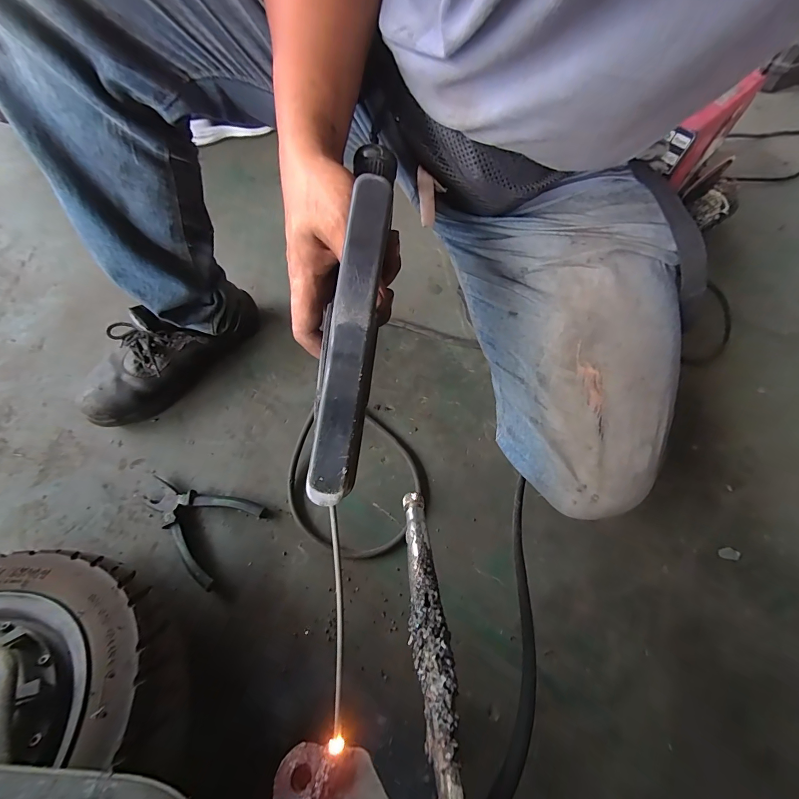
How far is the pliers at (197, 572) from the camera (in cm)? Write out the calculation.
Edges: (154, 474), (211, 591)
Real size parallel to the image plane ≈ 17.7 cm
Size in the image = √((211 − 154)² + (591 − 474)²) = 130 px
Focal length ≈ 380 px
Depth = focal length × real size / size in the image = 380 × 17.7 / 130 = 51.7 cm
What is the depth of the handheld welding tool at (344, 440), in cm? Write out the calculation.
Edges: (389, 152), (332, 739)
Real size parallel to the image plane ≈ 37.7 cm
Size in the image = √((389 − 332)² + (739 − 152)²) = 590 px
Depth = focal length × real size / size in the image = 380 × 37.7 / 590 = 24.3 cm
